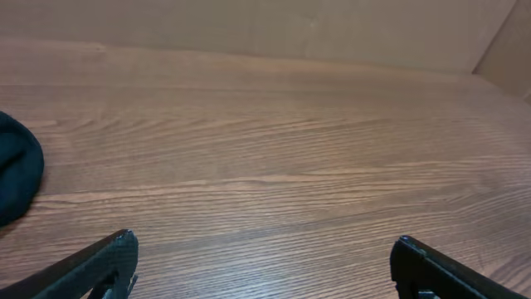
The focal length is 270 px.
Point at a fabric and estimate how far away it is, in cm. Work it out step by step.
Position in the image: (21, 152)
Edges: (21, 124), (21, 215)
Size in pixels = 215 - 124 = 91 px
True size: about 8.6 cm
Depth = focal length * true size / size in pixels = 270 * 8.6 / 91 = 25.5 cm
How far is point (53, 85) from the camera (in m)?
0.38
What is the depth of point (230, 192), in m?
0.30
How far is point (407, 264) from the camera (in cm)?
8.5
